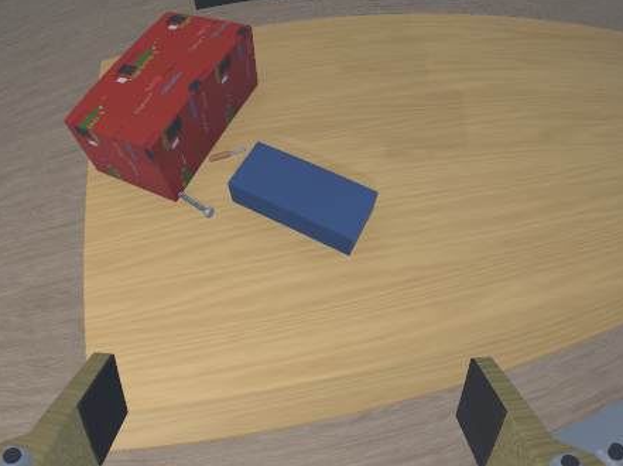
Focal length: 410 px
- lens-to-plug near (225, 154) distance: 17.7 inches
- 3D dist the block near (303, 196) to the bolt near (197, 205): 4.4 inches
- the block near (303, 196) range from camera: 15.4 inches
